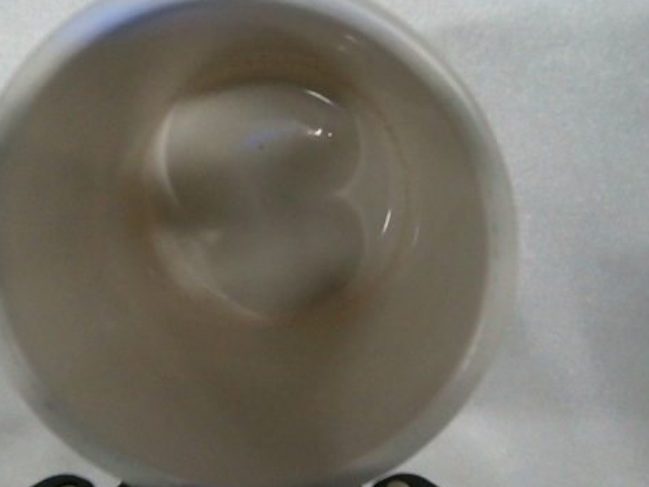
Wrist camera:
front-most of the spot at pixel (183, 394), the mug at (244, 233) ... the spot at pixel (183, 394)
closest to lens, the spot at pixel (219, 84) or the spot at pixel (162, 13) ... the spot at pixel (162, 13)
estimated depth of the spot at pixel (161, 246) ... 163 mm
